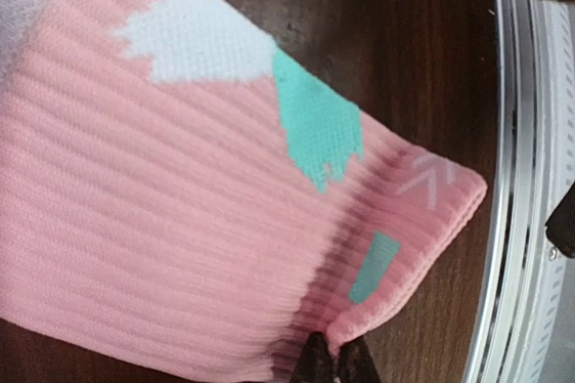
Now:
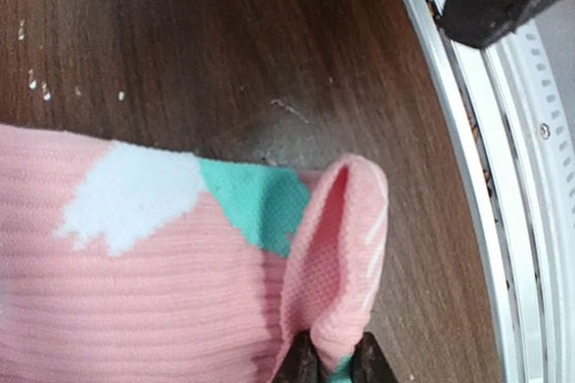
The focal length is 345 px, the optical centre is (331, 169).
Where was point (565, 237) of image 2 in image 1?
[531, 345]
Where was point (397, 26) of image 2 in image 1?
[489, 123]
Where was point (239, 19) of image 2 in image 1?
[389, 66]
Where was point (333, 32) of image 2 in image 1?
[448, 110]
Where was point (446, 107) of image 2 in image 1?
[496, 206]
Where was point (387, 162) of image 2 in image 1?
hidden
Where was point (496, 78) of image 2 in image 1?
[536, 194]
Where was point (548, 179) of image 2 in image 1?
[539, 293]
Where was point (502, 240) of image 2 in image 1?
[490, 331]
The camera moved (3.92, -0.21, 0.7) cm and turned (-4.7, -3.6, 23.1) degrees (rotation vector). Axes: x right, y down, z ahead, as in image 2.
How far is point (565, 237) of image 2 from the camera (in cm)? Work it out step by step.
In image 1: (531, 345)
Lens distortion: too large to triangulate
Depth by eye ~ 18.9 cm
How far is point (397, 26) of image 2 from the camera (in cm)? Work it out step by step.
In image 1: (489, 123)
Lens distortion: too large to triangulate
Depth by eye ~ 13.7 cm
